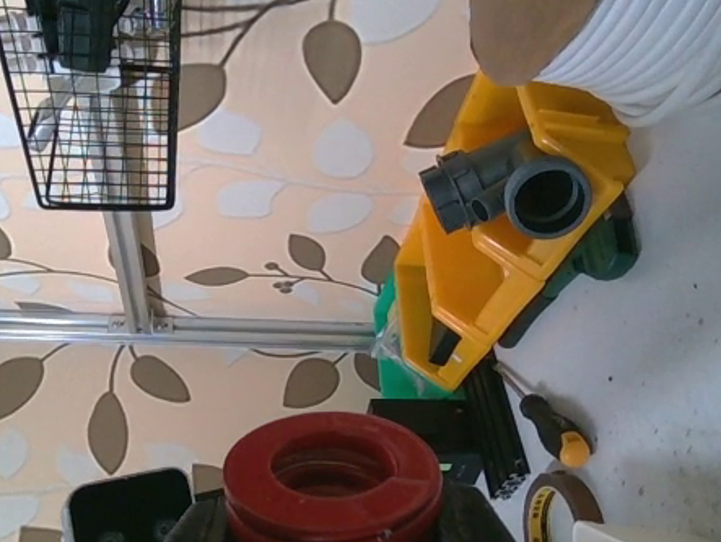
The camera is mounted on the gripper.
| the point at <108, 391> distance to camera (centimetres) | 85.3 |
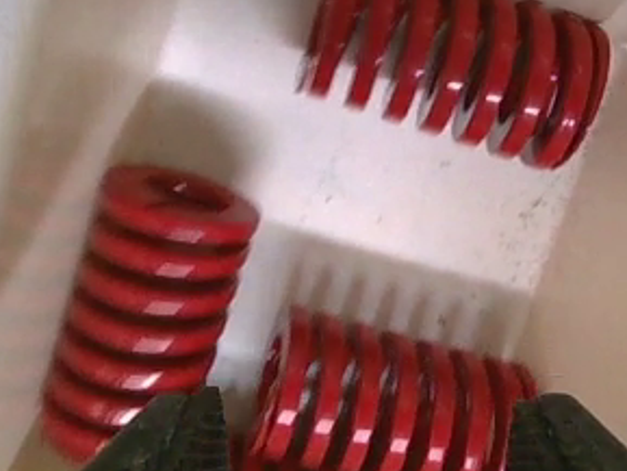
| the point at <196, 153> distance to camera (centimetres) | 17.6 |
